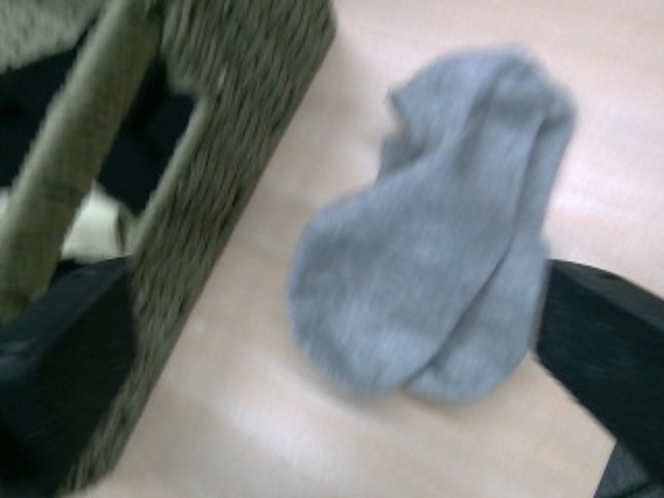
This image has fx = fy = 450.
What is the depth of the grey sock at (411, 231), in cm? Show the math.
Physical span ≈ 14.7 cm
Edges: (322, 367), (523, 63)
Span in pixels = √((523 - 322)² + (367 - 63)²) = 364 px
Distance = focal length × physical span / span in pixels = 450 × 14.7 / 364 = 18.2 cm
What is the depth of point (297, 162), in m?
0.225
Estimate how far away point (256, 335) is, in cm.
21.4
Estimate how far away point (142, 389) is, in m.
0.210
